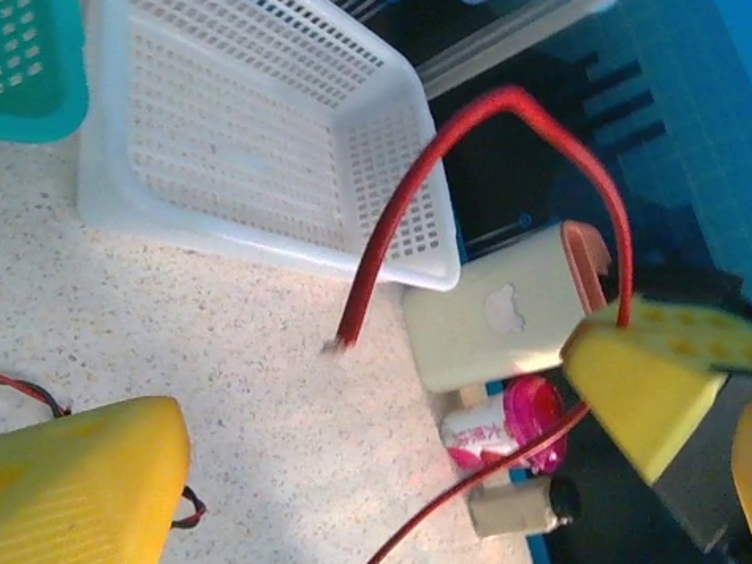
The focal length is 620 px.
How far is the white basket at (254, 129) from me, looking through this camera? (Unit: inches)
I'd estimate 22.4 inches.
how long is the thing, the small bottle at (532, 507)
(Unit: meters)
0.112 meters or so.
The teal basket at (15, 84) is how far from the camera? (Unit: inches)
Around 12.7 inches.
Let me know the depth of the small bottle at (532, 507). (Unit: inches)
Looks like 23.7 inches.
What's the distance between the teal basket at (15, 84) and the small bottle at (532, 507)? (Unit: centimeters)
55.2 centimeters or so.
